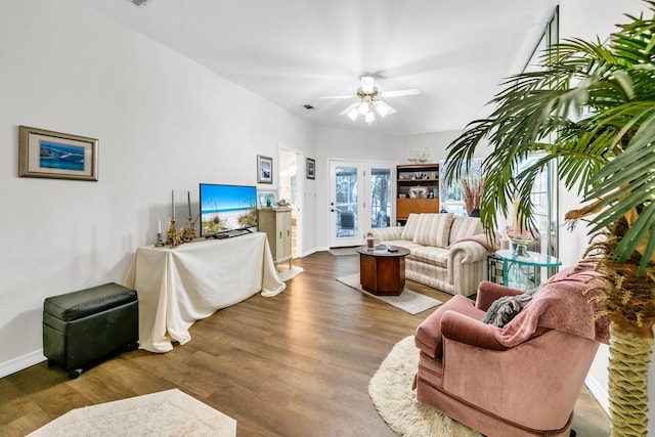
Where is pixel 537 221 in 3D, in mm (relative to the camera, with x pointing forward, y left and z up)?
(2920, -2204, -32)

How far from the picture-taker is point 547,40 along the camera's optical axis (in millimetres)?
2598

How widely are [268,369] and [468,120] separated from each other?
231 inches

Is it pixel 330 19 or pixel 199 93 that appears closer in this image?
pixel 330 19

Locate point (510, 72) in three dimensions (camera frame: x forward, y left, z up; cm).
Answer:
(356, -233, 187)

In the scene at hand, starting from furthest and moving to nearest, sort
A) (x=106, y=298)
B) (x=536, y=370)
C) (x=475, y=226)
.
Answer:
(x=475, y=226), (x=106, y=298), (x=536, y=370)

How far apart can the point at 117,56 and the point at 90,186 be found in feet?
3.99

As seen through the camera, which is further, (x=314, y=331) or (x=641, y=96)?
(x=314, y=331)

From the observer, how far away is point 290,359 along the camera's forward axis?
7.00ft

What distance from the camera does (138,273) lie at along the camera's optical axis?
2584 mm

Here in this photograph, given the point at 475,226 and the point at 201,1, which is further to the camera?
the point at 475,226

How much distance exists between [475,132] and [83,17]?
10.3ft

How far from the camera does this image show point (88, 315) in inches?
78.1

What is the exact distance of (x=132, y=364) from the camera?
2080 mm

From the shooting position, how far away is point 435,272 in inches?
147

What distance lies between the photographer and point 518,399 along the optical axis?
1.28m

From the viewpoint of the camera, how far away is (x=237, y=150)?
405 cm

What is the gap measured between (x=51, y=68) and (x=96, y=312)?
189cm

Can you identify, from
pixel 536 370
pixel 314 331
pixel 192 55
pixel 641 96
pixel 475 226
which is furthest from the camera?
pixel 475 226

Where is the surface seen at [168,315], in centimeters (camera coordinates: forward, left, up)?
(242, 138, -84)

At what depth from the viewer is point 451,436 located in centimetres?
142

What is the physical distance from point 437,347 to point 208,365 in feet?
5.34

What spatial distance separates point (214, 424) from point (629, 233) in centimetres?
191
